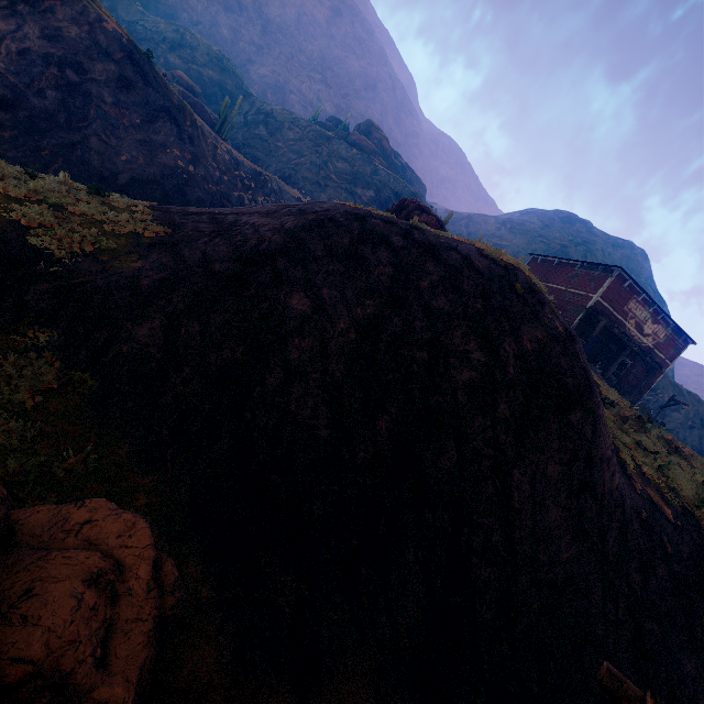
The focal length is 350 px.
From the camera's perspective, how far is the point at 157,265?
9.68 meters

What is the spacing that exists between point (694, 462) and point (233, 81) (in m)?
73.3

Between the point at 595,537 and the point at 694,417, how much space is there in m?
43.9

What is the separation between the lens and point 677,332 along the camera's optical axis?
2536 centimetres

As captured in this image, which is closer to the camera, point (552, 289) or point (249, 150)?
point (552, 289)

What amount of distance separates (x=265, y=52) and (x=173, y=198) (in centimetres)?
7170

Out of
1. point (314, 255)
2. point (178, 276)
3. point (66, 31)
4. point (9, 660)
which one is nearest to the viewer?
point (9, 660)

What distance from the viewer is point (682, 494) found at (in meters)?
10.6

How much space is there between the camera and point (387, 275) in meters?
10.8

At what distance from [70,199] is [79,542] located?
36.9 ft

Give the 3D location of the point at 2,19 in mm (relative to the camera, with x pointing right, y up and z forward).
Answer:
(-17410, 16587, 17547)

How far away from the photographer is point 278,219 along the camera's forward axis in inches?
541

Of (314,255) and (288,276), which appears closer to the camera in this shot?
(288,276)

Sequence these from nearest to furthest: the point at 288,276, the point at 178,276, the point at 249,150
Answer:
the point at 178,276
the point at 288,276
the point at 249,150

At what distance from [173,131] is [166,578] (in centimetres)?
3036

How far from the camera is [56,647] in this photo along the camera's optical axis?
8.43ft

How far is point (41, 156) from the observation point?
58.0 feet

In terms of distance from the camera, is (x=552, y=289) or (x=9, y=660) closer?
(x=9, y=660)

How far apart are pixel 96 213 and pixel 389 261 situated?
29.9ft

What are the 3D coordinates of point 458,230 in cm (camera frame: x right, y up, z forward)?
(2051, 2348, 6800)

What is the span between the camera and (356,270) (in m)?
11.0

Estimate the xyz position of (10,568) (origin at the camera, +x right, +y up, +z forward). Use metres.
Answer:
(-2.81, -1.78, 2.89)

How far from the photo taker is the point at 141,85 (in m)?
23.6
